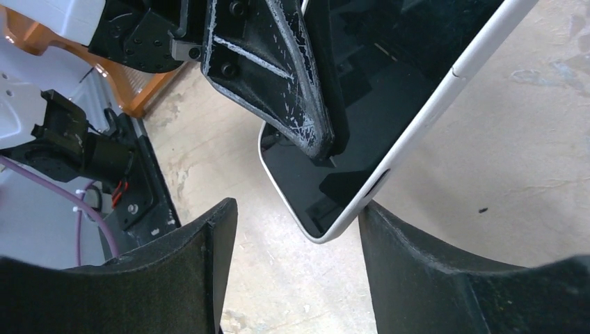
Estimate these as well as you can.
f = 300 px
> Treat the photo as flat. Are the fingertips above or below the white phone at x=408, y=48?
below
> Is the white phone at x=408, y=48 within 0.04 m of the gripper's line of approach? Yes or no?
no
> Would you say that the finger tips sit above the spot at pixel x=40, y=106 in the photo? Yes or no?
no
